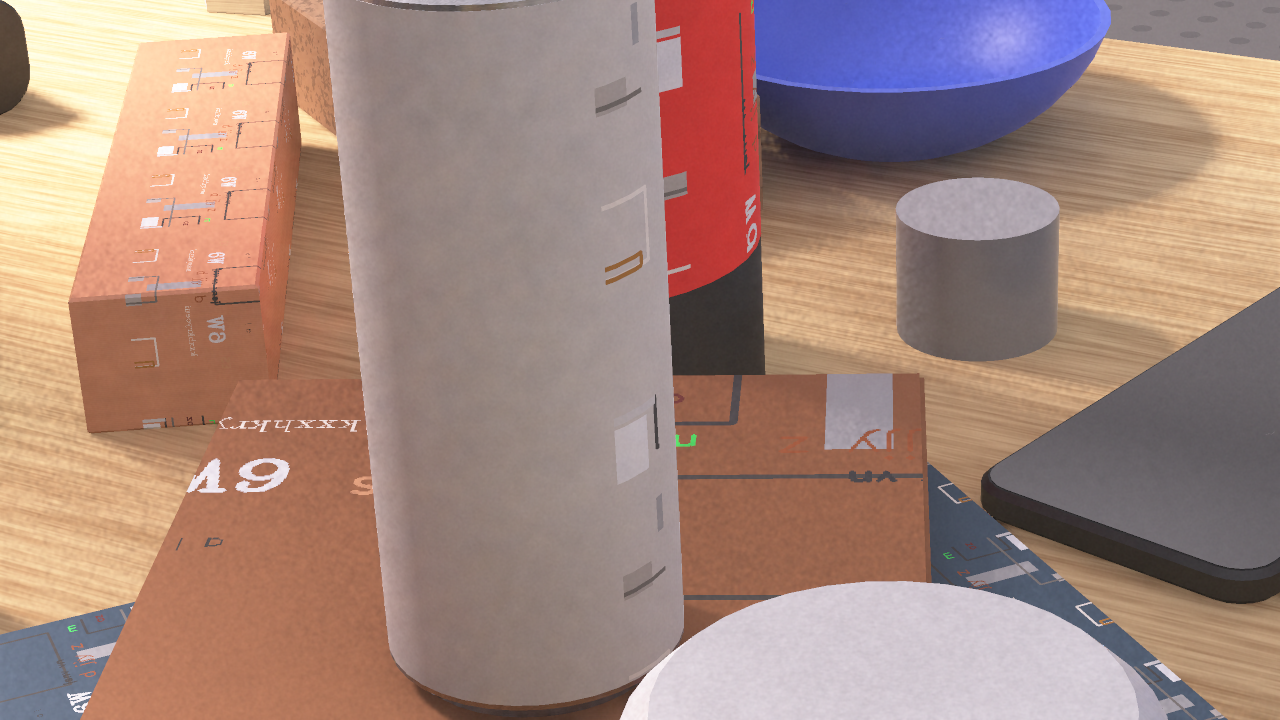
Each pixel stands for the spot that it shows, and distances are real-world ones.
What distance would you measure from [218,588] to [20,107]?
40.7 centimetres

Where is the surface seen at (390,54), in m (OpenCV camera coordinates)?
(-0.038, -0.047, 0.426)

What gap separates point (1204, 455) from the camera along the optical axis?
2.041ft

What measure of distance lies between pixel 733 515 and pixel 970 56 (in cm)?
35.8

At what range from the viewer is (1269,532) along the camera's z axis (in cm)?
58.9

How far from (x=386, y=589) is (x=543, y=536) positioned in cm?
3.9

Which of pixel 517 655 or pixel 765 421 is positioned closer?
pixel 517 655

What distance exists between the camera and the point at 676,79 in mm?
616

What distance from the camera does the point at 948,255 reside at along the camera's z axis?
26.75 inches

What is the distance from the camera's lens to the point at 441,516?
46.0 cm

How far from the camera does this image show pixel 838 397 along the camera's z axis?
1.915 feet

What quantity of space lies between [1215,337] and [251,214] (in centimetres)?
24.3

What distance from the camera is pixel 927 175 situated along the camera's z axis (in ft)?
2.632

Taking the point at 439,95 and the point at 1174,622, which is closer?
the point at 439,95

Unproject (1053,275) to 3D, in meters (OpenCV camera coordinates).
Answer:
(0.103, -0.021, 0.691)

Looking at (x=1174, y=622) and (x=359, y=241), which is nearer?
(x=359, y=241)

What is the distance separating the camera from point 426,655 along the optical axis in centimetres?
47.6

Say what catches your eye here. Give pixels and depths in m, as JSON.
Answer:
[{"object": "box", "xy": [189, 234], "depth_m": 0.694}, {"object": "cylinder", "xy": [977, 268], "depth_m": 0.679}]
